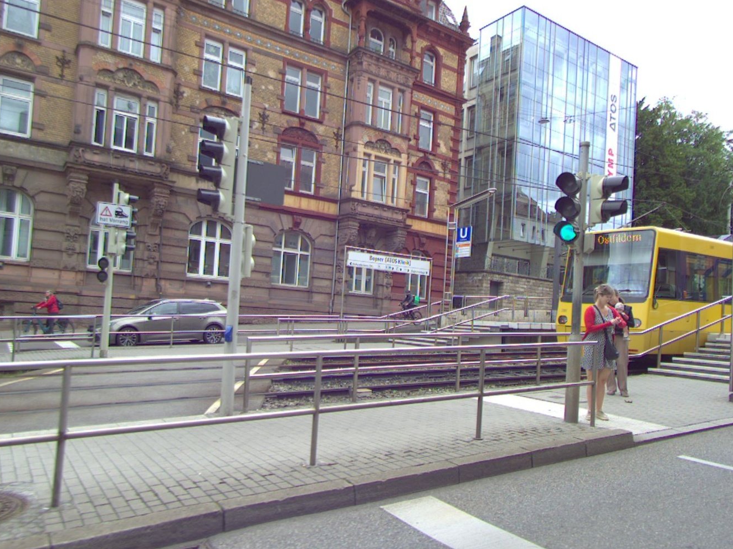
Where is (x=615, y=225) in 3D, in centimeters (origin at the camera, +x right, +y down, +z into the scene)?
(628, -118, 1439)

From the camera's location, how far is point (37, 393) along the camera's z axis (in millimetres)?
6997

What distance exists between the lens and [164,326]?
14.9 m

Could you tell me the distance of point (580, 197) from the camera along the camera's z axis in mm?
6901

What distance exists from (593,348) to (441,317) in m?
13.9

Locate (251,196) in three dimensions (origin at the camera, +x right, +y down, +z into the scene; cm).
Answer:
(-144, -93, 671)

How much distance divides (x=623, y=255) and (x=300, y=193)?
52.8ft

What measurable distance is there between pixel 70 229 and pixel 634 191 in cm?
4170

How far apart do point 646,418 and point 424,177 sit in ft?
84.5

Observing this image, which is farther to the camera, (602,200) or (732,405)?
(732,405)

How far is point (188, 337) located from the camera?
18120 millimetres

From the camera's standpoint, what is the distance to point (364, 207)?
1086 inches

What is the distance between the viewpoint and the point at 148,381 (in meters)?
8.32

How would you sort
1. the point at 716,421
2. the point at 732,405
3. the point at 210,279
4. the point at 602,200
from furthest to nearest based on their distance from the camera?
the point at 210,279
the point at 732,405
the point at 716,421
the point at 602,200

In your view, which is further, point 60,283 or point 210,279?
point 210,279

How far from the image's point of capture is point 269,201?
688cm

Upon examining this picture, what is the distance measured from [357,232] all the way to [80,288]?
44.8 feet

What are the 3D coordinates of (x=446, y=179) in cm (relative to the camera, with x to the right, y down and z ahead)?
(460, -533, 3259)

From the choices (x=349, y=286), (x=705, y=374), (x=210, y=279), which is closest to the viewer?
(x=705, y=374)

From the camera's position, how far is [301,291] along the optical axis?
1059 inches

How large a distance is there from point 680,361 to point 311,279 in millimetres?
17665

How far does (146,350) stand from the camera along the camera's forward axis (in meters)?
13.0
